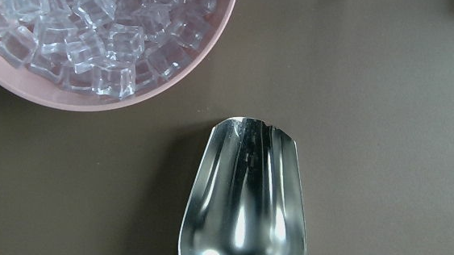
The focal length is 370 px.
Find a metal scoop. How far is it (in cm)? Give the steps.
Pixel: (243, 226)
Edges: (190, 196), (301, 196)
Size in pixels = 301 - 190 = 111 px
True size ~ 9.2 cm
Depth = focal length * true size / size in pixels = 370 * 9.2 / 111 = 30.7 cm
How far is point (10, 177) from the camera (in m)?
0.331
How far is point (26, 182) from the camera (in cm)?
33.0
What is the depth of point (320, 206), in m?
0.326
